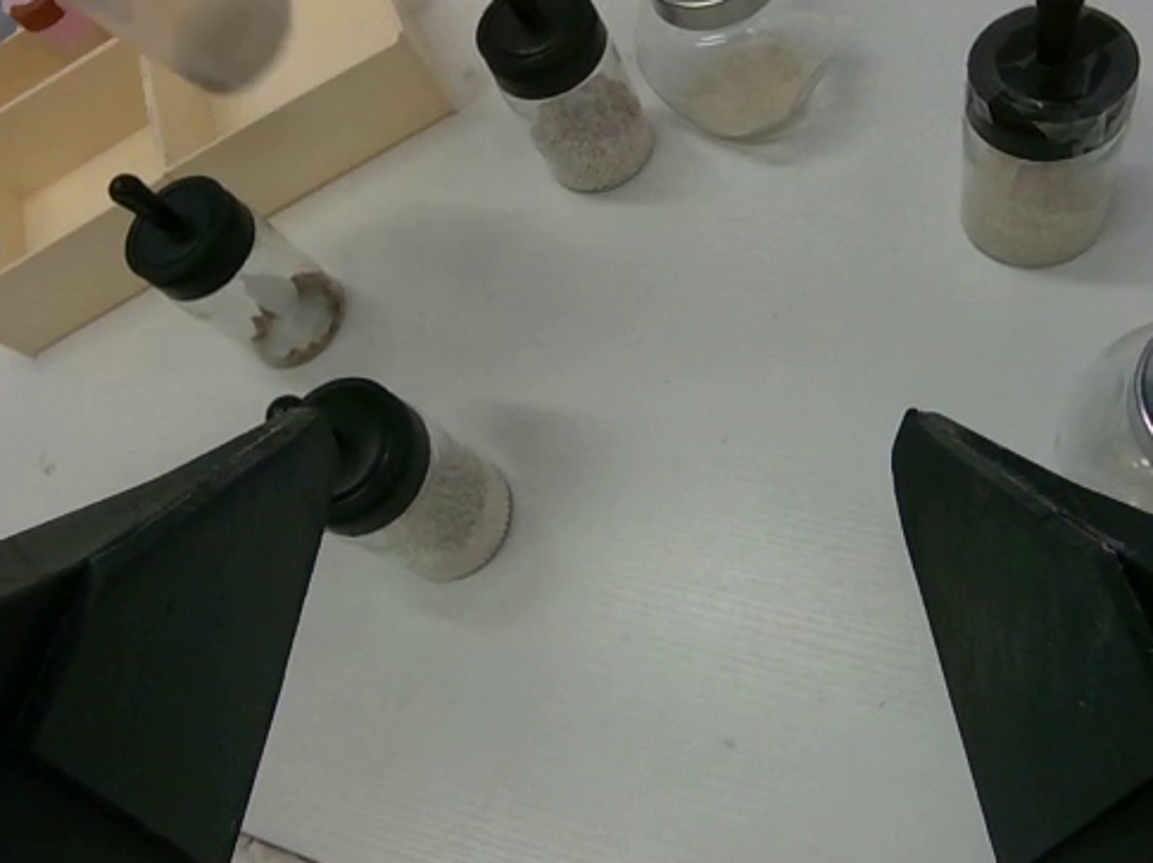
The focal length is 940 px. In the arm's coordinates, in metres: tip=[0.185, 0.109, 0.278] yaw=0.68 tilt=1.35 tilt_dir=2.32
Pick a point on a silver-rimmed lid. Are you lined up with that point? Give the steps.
Silver-rimmed lid: at (702, 10)
Spot straight below the gripper: (819, 651)
Error right in the image ~ -0.016 m
Error up in the image ~ 0.270 m
Image right, in the arm's axes = (cos(yaw), sin(yaw)) = (cos(0.68), sin(0.68)) = (0.778, 0.629)
Image up, in the arm's axes = (-sin(yaw), cos(yaw)) = (-0.629, 0.778)
Move = error right * image right + error up * image up = -0.016 * (0.778, 0.629) + 0.270 * (-0.629, 0.778) = (-0.182, 0.200) m
Goal = tip + move = (0.185, 0.109) + (-0.182, 0.200) = (0.003, 0.309) m
Length of the move = sqrt((-0.182)**2 + 0.200**2) = 0.270 m
Lined up (within 0.02 m)? 0.270 >= 0.02, so no
